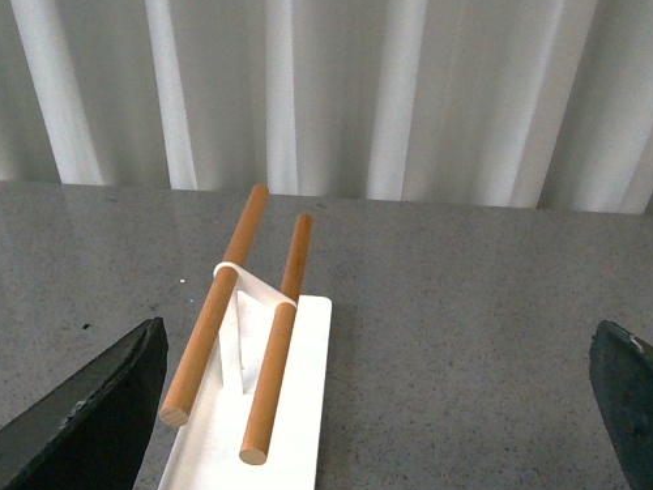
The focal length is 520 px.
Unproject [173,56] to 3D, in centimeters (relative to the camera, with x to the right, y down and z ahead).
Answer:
(-17.9, -22.0, 60.1)

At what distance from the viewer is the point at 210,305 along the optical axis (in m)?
0.321

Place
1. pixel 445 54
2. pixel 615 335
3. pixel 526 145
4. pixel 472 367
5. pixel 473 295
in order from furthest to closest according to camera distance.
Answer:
pixel 526 145
pixel 445 54
pixel 473 295
pixel 472 367
pixel 615 335

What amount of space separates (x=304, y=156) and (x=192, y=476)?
43.1cm

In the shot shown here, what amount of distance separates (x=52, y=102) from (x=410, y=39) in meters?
0.458

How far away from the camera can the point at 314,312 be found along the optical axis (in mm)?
524

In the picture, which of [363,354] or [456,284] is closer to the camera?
[363,354]

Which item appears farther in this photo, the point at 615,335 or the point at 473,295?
the point at 473,295

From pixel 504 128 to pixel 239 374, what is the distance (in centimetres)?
47.3

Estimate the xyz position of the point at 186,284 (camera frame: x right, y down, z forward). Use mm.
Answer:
(-150, 42, 559)

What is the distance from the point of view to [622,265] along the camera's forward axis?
624mm

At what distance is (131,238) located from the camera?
0.631 metres

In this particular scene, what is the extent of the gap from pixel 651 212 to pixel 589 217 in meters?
0.118

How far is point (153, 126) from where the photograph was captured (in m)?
0.706

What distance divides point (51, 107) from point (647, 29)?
0.742 meters

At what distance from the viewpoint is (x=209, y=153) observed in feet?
2.300

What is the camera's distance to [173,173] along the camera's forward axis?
2.366 ft

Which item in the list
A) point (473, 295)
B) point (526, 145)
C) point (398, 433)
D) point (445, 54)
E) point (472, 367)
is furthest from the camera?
point (526, 145)

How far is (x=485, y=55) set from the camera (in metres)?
0.635

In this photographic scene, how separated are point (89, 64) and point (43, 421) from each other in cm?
67.9

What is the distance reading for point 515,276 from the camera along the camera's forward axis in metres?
0.598

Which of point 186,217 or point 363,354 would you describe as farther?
point 186,217

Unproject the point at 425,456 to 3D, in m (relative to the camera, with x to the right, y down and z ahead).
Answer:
(0.074, 0.159, 0.396)
